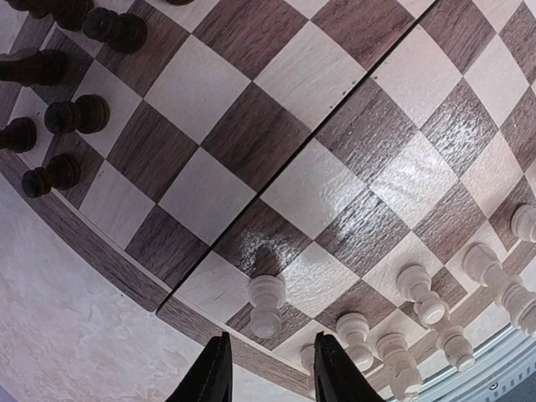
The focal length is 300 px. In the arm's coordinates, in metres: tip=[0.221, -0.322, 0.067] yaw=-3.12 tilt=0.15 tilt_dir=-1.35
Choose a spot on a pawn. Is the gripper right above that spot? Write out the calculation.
Pawn: at (60, 175)
Going straight down, the gripper lands at: (273, 317)
Offset right in the image ≈ -0.087 m
Offset up in the image ≈ 0.059 m
Image right, in the arm's axes = (cos(yaw), sin(yaw)) = (cos(-3.12), sin(-3.12)) = (-1.000, -0.022)
Image up, in the arm's axes = (-sin(yaw), cos(yaw)) = (0.022, -1.000)
Move = offset right * image right + offset up * image up = -0.087 * (-1.000, -0.022) + 0.059 * (0.022, -1.000) = (0.088, -0.057) m
Goal = tip + move = (0.221, -0.322) + (0.088, -0.057) = (0.309, -0.379) m
Length of the move = sqrt(0.088^2 + (-0.057)^2) = 0.105 m
Lined up (within 0.02 m)? 0.105 >= 0.02, so no
